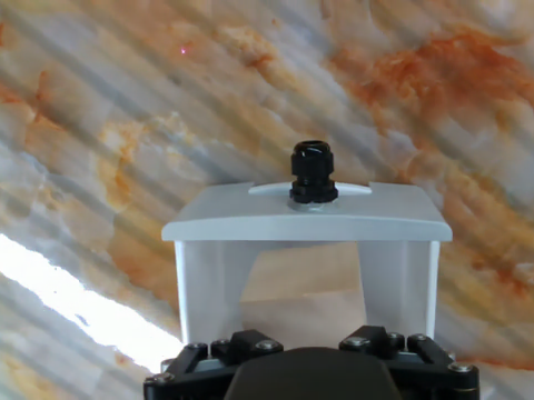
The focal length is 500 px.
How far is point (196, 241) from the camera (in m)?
0.323
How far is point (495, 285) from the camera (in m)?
0.398
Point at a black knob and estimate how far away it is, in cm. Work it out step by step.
Position in the image: (314, 189)
Edge pixels: (314, 141), (314, 202)
Size in pixels = 202 - 141 = 61 px
True size ≈ 3.6 cm
Distance from the camera = focal length × true size / size in pixels = 500 × 3.6 / 61 = 29.5 cm
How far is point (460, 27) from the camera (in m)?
0.339
